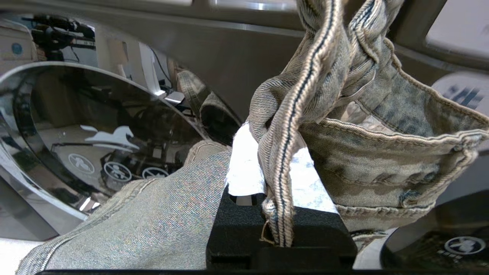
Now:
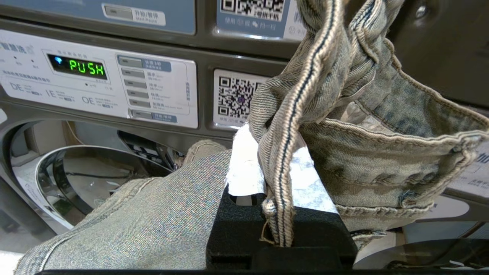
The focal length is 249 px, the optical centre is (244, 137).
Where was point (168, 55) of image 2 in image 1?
out of view
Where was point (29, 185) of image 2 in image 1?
out of view
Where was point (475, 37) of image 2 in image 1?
out of view
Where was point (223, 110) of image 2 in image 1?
out of view
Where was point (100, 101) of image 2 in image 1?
out of view
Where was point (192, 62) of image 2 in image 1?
out of view
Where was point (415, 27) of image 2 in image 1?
out of view
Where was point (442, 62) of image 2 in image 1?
out of view
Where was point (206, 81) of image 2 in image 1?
out of view
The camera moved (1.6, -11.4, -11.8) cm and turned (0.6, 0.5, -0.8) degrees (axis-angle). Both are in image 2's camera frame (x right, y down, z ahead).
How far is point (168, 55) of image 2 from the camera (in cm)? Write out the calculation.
In image 1: out of view, so can't triangulate
Depth by eye ≈ 27.9 cm
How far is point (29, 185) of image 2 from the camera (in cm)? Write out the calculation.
In image 1: out of view, so can't triangulate
Depth by eye ≈ 55.2 cm
